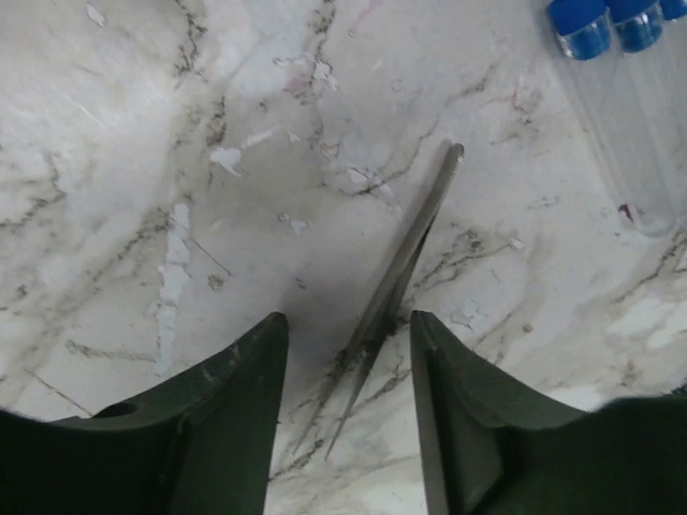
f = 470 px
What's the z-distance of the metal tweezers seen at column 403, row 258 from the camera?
Maybe 5.9 in.

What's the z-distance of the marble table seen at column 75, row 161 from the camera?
Maybe 5.0 in.

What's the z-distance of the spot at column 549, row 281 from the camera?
Maybe 6.3 in.

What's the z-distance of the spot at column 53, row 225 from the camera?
Maybe 5.2 in.

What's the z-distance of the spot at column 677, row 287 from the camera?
Maybe 6.6 in.

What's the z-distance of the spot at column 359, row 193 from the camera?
Maybe 5.5 in.

